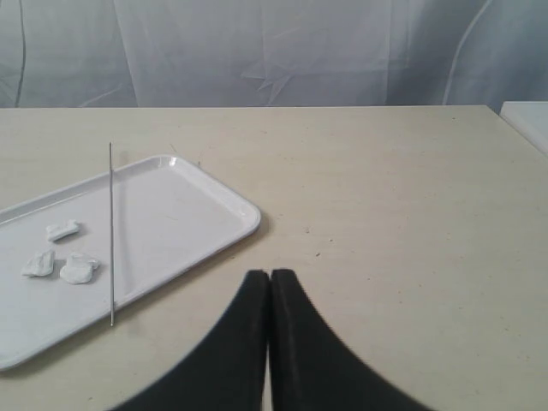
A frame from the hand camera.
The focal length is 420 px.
Query: Need the left-right offset of the skewer at pixel (111, 231) wrt the fingertips.
Result: left by 15.3 centimetres
Query: Test item: indicate whether the tray at pixel (196, 205) is located left or right of the gripper.
Result: left
Query: How far does the camera sit from the skewer at pixel (111, 231)?
Result: around 41.1 centimetres
